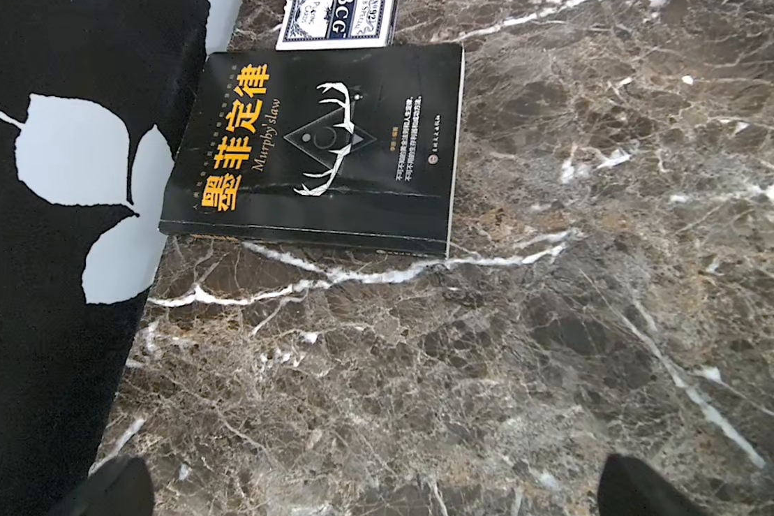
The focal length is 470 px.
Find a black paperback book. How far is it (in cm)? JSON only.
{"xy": [320, 138], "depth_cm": 33.5}
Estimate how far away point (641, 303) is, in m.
0.262
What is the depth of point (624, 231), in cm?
27.9
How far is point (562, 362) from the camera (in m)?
0.260
